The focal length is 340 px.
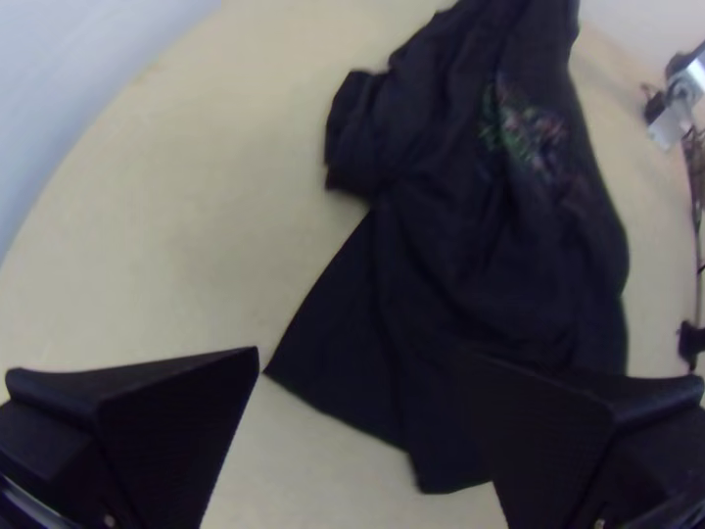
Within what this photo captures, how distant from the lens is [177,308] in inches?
9.00

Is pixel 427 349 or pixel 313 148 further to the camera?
pixel 313 148

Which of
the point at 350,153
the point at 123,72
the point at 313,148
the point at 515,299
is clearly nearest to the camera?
the point at 515,299

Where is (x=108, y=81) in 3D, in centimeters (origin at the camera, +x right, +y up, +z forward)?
(-31.7, 23.9, 30.5)

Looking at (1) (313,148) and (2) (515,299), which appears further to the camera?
(1) (313,148)

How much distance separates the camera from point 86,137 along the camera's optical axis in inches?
11.07

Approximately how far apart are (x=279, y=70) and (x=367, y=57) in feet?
0.319

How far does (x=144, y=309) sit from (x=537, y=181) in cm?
33.4

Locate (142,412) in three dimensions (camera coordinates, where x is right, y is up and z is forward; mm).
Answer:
(-39, -28, 50)

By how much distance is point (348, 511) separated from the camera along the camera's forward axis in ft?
0.618

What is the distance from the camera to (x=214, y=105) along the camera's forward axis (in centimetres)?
29.3

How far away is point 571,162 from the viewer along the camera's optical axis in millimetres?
261

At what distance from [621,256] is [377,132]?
240 millimetres

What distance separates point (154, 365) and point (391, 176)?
0.209m

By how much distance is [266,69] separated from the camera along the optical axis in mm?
312

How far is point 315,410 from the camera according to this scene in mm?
212

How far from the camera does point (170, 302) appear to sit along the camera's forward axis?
229mm

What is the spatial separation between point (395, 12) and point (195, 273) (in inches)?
16.22

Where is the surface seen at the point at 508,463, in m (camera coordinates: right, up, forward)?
(0.041, -0.052, 0.070)

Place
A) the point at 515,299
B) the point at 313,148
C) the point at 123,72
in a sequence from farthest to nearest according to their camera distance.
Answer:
the point at 123,72
the point at 313,148
the point at 515,299

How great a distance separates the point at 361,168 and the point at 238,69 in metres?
0.206

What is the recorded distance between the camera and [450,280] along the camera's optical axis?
0.223m

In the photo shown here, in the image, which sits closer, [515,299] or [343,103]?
[515,299]
